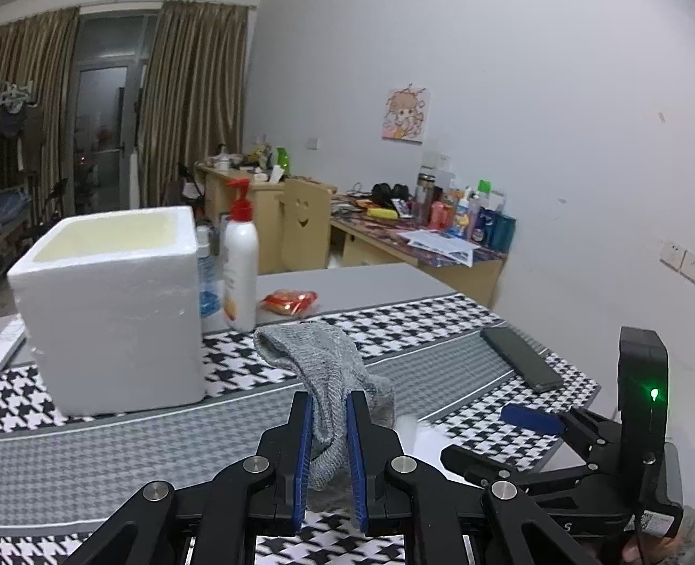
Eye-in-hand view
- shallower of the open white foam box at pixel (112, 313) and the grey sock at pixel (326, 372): the grey sock
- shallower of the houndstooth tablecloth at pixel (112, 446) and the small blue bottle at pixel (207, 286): the houndstooth tablecloth
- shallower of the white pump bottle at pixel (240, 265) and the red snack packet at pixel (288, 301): the white pump bottle
